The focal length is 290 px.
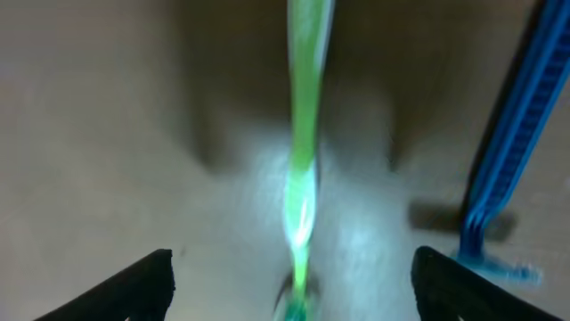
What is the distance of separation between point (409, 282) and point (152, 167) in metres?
0.125

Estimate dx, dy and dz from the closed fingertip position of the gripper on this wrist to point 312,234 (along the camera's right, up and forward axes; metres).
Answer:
(0.012, 0.002, 0.031)

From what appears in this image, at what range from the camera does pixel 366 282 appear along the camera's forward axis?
13.5 cm

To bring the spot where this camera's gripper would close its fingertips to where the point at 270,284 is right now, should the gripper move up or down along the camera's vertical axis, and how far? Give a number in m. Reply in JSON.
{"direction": "down", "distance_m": 0.027}

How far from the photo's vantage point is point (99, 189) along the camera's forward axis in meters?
0.127

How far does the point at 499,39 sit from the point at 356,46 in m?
0.044

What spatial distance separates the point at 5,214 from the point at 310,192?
0.480 feet

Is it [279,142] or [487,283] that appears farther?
[279,142]

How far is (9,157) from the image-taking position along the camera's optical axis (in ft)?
0.406

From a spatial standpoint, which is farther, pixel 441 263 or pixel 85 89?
pixel 85 89

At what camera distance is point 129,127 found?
0.113m

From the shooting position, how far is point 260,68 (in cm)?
10.0

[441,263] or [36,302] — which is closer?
[441,263]

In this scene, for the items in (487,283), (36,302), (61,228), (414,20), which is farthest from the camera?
(36,302)

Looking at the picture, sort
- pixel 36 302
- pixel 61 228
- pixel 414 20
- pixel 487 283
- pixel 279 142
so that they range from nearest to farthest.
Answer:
pixel 487 283 → pixel 414 20 → pixel 279 142 → pixel 61 228 → pixel 36 302

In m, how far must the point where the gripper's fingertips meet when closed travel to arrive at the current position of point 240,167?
0.041

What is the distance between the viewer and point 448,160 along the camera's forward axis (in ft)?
0.352

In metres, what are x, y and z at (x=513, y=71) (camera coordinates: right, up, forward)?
(0.074, 0.029, 0.093)

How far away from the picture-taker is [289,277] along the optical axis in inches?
5.43

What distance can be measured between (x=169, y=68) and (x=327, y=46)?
5.6 centimetres

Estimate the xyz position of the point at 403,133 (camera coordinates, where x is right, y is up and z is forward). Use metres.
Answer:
(0.042, 0.010, 0.105)

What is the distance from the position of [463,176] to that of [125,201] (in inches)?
5.55

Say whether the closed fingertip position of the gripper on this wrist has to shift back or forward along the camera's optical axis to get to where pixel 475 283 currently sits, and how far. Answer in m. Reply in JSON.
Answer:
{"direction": "back", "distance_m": 0.028}

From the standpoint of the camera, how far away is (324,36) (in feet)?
0.306

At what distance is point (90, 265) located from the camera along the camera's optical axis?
0.146 meters

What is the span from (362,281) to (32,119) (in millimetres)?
157

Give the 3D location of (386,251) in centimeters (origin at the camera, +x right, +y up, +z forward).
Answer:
(4.4, -4.0, 12.7)
